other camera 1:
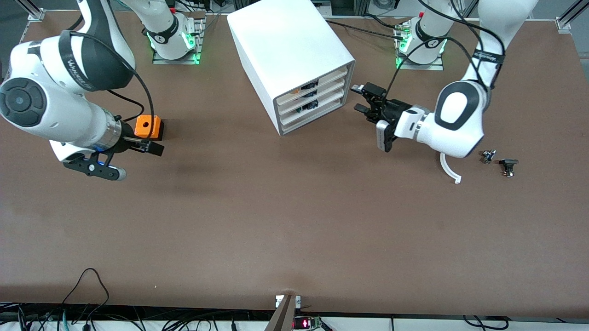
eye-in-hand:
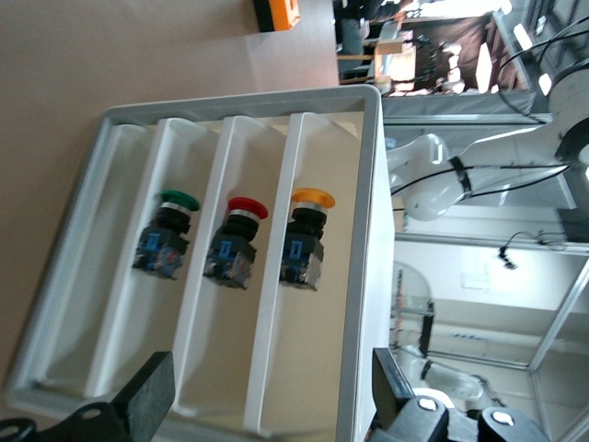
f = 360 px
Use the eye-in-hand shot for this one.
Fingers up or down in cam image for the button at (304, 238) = up
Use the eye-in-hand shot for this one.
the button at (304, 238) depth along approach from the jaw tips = 12cm
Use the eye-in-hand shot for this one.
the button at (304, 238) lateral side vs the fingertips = right
